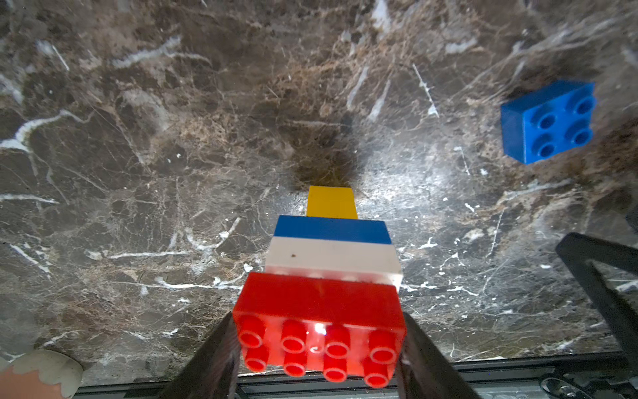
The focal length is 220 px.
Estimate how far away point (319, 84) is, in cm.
13.6
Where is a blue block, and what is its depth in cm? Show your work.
Pixel: (546, 119)
Opposite edges: (539, 90), (561, 152)
Apparent span = sqrt((561 - 539)**2 + (152 - 90)**2) = 66 px
Physical span ~ 3.5 cm
Depth = focal length * physical span / apparent span = 220 * 3.5 / 66 = 11.7 cm
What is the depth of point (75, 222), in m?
0.198
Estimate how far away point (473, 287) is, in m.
0.211
